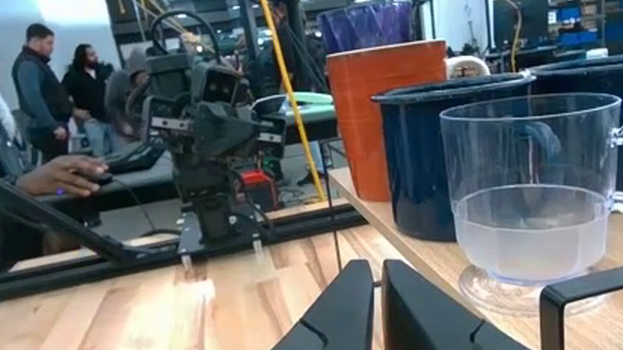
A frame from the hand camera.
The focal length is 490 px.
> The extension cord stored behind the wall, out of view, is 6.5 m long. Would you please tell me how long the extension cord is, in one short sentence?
The extension cord is 6.5 m long.
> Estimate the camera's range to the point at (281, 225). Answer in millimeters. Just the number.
812
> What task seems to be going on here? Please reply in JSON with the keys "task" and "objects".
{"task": "seems to be handling or arranging cups with a robot gripper", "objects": ["cups"]}
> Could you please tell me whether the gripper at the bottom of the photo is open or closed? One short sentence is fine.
The gripper looks nearly closed, with just a narrow gap between its fingers.
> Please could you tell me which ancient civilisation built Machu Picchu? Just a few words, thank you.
The Inca
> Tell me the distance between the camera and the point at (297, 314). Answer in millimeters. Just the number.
528
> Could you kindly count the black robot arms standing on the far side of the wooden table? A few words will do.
One robot arm
